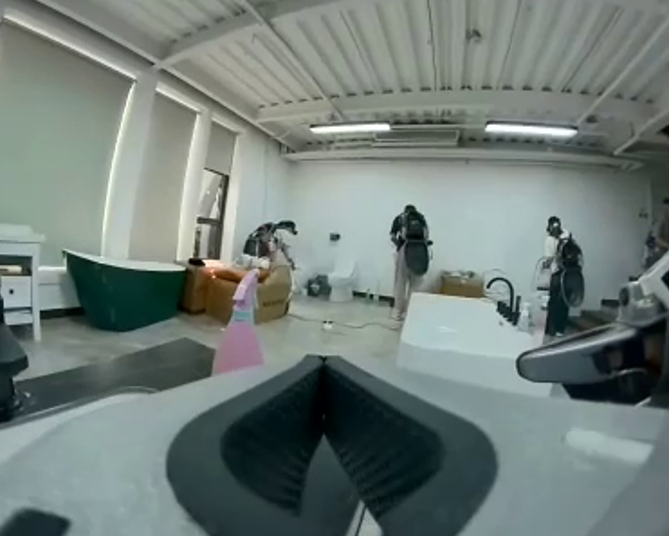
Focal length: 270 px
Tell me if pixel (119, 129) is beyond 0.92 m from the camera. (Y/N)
Y
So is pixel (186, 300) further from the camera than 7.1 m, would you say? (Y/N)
N
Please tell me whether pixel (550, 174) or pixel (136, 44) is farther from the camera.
pixel (550, 174)
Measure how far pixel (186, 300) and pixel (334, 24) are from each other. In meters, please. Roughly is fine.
around 3.2 m
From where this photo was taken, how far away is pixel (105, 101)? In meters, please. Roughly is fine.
around 1.9 m
